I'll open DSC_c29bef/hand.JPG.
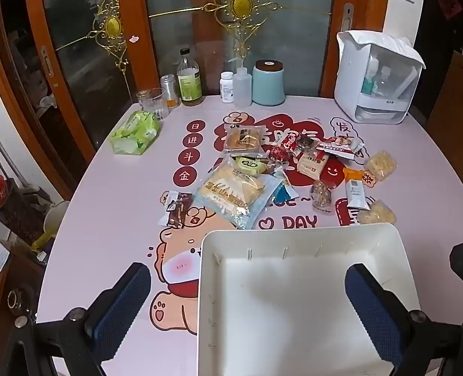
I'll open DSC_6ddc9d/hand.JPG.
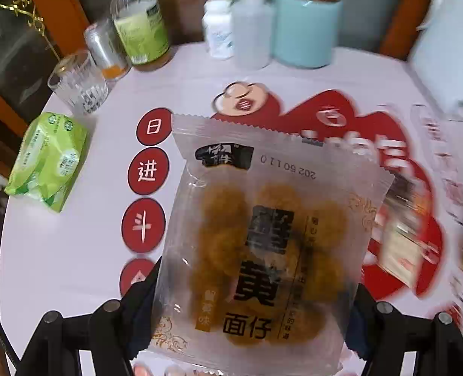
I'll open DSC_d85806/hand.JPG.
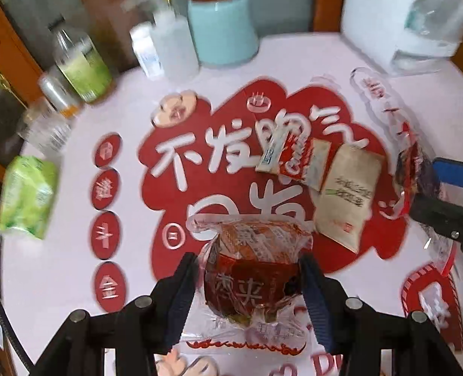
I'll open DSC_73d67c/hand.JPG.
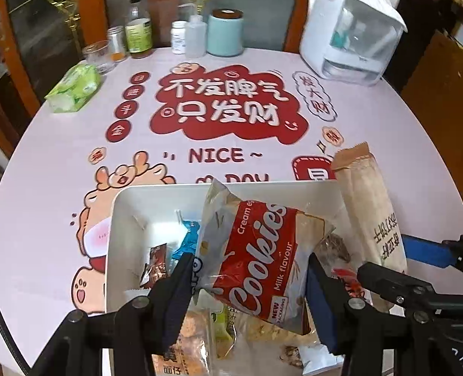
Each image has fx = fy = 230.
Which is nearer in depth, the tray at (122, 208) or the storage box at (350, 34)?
The nearer one is the tray.
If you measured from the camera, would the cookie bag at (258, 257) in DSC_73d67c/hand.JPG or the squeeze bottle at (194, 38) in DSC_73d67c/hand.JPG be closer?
The cookie bag.
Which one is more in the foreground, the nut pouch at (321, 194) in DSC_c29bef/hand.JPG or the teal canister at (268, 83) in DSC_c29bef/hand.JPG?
The nut pouch is the nearer one.
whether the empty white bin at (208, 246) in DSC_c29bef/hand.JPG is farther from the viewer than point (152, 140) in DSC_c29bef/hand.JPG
no
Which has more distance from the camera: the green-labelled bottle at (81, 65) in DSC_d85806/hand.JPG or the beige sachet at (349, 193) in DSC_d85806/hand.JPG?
It would be the green-labelled bottle.
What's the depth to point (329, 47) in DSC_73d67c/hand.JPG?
That's 49.1 cm.
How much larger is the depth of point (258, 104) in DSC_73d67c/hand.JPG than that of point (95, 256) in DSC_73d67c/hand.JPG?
Roughly 19.9 cm farther from the camera.
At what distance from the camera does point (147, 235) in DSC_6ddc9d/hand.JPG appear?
Depth: 24.2 cm.
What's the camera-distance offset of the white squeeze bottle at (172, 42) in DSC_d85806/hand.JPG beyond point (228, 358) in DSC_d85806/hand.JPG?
by 11.3 cm
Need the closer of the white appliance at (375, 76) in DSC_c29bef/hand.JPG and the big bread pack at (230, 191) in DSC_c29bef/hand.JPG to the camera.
It's the big bread pack.
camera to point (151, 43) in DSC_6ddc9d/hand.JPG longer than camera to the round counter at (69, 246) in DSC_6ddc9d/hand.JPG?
yes
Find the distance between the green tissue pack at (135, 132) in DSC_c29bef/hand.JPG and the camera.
Around 59.6 cm.
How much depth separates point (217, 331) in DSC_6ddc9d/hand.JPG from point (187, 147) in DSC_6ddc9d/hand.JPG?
Close to 2.6 cm.
